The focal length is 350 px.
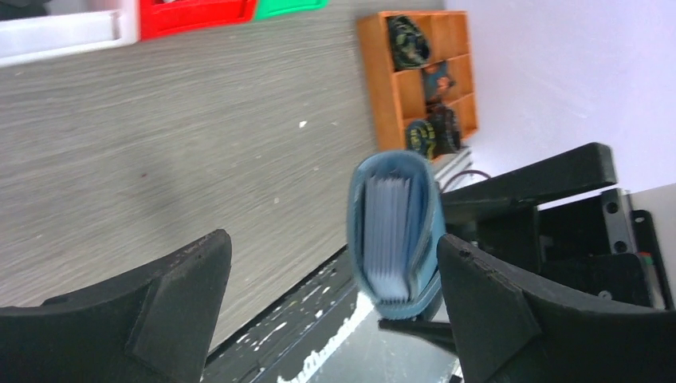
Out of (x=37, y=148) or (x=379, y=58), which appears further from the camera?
(x=379, y=58)

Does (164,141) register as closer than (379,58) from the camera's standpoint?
Yes

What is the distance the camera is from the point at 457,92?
723 millimetres

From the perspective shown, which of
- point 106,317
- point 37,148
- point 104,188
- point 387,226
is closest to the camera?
point 106,317

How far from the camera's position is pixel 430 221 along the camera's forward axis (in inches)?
6.31

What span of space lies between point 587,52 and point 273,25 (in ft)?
2.022

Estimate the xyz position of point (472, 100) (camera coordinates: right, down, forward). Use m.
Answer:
(0.303, -0.211, 0.774)

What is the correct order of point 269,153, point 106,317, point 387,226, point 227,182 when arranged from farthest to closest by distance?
point 269,153 > point 227,182 > point 387,226 > point 106,317

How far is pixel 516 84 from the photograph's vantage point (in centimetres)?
75.2

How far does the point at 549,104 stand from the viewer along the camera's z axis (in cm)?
72.7

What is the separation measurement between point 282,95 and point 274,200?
5.09 inches

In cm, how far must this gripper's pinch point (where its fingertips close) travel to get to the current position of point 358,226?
2.1

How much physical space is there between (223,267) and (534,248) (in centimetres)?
16.9

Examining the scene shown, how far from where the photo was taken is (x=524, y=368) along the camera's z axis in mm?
76

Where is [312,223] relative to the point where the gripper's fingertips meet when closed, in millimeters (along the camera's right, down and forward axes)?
(-32, 23, 320)

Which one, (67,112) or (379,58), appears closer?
(67,112)

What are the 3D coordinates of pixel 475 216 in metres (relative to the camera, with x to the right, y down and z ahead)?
(0.086, 0.014, 0.214)

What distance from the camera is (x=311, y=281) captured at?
47.1 cm

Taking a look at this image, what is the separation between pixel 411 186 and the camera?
0.165m

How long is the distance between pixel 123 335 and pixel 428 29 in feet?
2.214

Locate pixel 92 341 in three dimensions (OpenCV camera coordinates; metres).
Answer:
(-0.046, 0.028, 0.064)

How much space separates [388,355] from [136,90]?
0.568m

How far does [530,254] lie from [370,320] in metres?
0.421

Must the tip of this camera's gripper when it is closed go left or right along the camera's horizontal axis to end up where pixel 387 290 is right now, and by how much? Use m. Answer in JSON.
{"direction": "right", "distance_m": 0.026}

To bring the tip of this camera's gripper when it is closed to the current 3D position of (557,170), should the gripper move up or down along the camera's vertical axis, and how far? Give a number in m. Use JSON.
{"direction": "up", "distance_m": 0.030}

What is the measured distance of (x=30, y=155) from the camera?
248 millimetres

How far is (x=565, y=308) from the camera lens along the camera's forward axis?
64 mm
